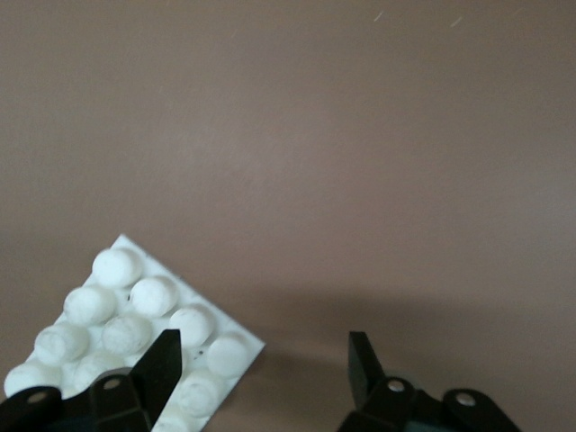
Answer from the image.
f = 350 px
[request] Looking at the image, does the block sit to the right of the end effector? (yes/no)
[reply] no
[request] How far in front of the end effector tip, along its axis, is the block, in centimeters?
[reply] 7.6
